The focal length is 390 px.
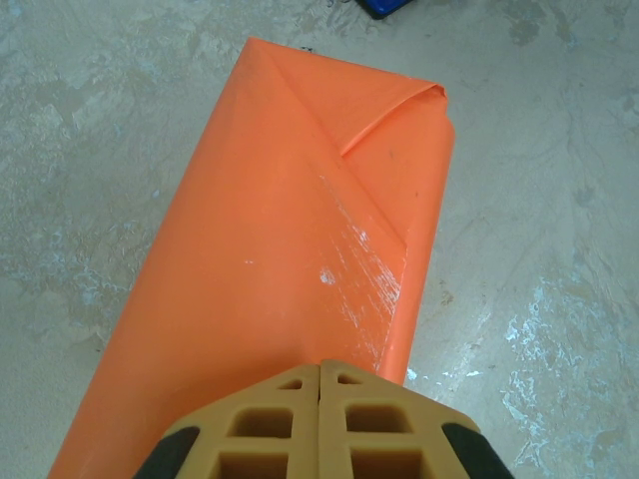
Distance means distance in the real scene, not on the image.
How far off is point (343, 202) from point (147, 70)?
0.788 feet

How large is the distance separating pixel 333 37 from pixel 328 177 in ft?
0.835

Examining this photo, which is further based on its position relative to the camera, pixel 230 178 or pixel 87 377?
pixel 87 377

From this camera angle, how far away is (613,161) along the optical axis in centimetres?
33.4

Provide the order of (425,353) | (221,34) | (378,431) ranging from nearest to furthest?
(378,431) → (425,353) → (221,34)

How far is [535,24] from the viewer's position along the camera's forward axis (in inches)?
14.26

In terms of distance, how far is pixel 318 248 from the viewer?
10.0 centimetres

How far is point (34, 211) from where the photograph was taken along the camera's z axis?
236mm

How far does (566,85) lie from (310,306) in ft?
1.226

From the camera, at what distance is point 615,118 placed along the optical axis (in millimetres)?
348

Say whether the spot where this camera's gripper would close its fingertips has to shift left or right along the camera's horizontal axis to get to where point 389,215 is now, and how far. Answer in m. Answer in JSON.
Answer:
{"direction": "right", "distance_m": 0.020}

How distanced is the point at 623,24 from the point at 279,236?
475 millimetres

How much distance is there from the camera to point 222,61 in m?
0.289

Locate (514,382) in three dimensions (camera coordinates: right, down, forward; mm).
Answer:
(136, 99, 263)

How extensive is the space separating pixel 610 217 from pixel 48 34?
45.0cm

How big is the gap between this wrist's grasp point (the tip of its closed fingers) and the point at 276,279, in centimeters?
2.6

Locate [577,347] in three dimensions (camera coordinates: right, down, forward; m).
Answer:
(0.190, 0.080, 0.279)

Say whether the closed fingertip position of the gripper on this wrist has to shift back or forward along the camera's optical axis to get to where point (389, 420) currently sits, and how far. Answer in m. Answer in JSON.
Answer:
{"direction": "back", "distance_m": 0.022}

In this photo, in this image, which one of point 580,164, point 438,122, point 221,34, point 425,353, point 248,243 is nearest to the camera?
point 248,243

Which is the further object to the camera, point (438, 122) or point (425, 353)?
point (425, 353)

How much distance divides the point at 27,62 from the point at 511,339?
1.259 ft

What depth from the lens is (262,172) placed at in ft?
0.342

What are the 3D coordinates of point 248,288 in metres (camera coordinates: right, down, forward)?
(-0.017, 0.013, 0.096)

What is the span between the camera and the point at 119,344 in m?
0.093

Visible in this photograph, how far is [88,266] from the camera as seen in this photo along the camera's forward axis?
23.3 centimetres

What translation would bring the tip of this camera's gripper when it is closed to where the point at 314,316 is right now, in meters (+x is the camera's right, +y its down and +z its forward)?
(-0.001, -0.015, 0.002)

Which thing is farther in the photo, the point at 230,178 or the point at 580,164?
the point at 580,164
